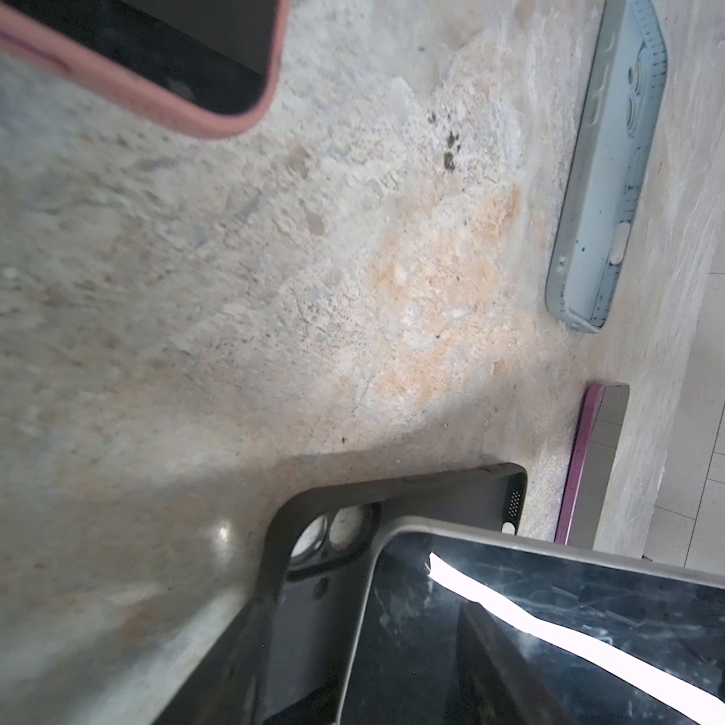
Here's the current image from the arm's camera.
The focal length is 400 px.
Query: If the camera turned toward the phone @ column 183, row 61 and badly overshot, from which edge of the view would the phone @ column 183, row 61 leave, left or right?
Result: right
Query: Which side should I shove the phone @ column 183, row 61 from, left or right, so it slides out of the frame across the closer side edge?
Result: right
